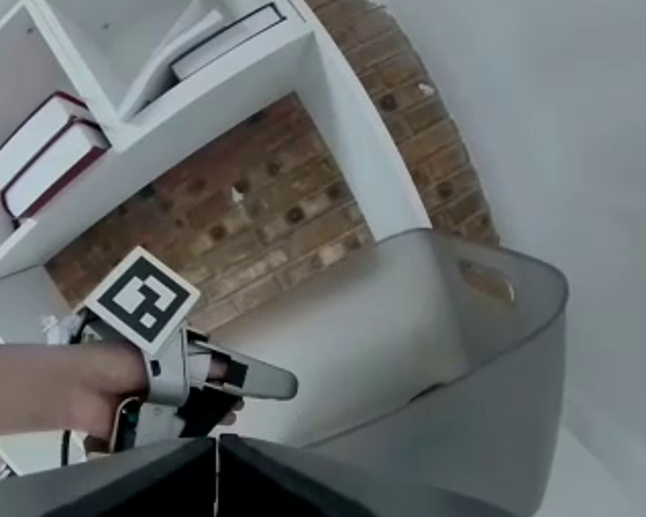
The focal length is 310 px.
| the point at (410, 442) compared to the point at (192, 375), nearer | point at (410, 442) |
| farther one between the point at (3, 336) and the point at (68, 251) | point at (68, 251) |
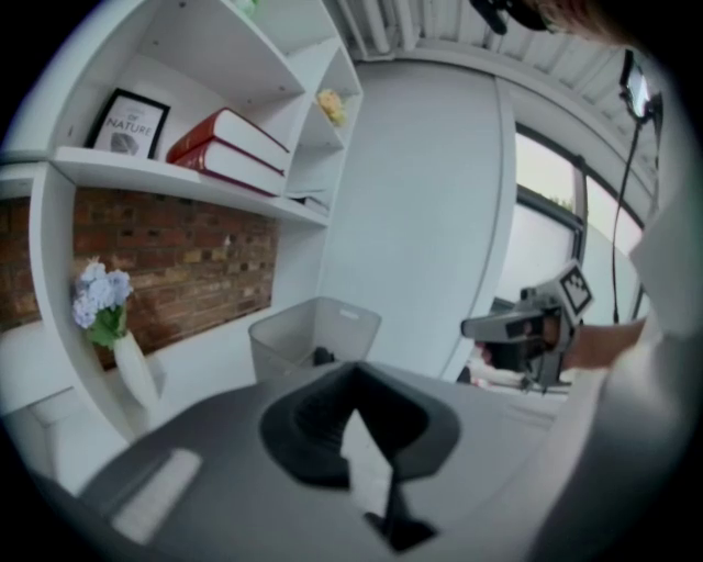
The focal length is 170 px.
| the point at (374, 263) compared to the point at (227, 319), nearer | point at (227, 319) |
| farther one between the point at (468, 236) and the point at (488, 339) | point at (468, 236) |
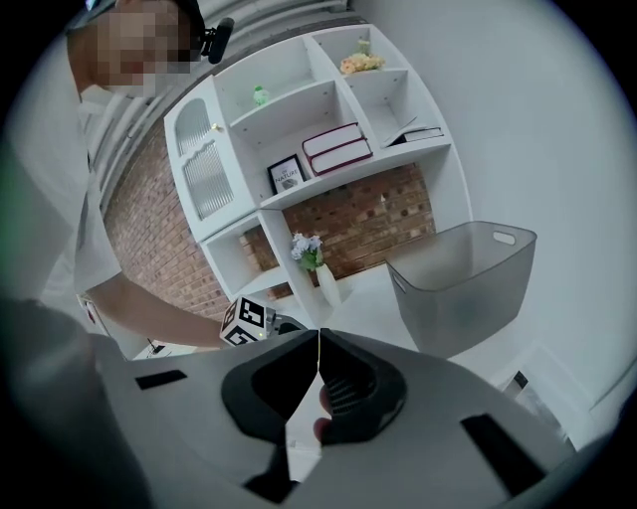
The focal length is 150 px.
| the point at (342, 152) compared to the point at (188, 273), nearer | point at (342, 152) |
| farther one between the point at (197, 301) and the point at (392, 183) | point at (197, 301) |
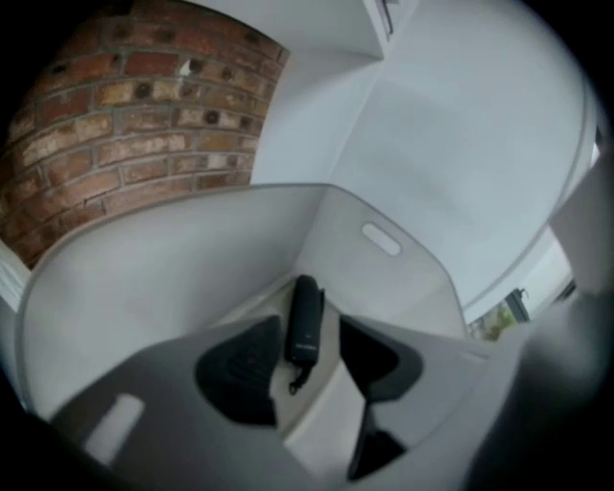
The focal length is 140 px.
| the point at (241, 235) compared to the point at (269, 297), nearer | point at (241, 235) |
| farther one between the point at (243, 280) and the point at (283, 250) | point at (283, 250) |
